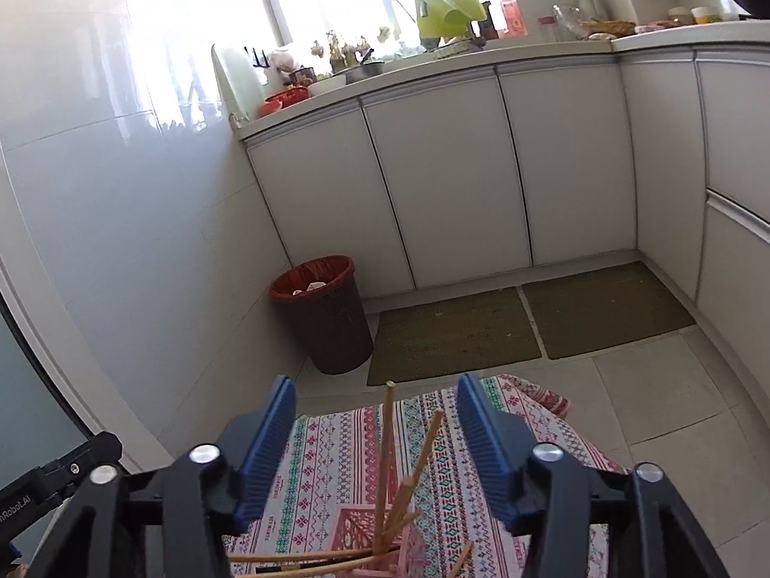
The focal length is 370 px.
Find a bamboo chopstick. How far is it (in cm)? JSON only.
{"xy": [454, 573], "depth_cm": 29.4}
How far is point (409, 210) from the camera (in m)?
1.094
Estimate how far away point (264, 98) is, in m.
1.173
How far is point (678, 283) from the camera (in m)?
0.780
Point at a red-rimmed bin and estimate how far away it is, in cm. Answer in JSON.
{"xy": [325, 320], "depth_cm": 100.7}
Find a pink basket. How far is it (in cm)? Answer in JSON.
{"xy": [398, 573], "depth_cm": 24.0}
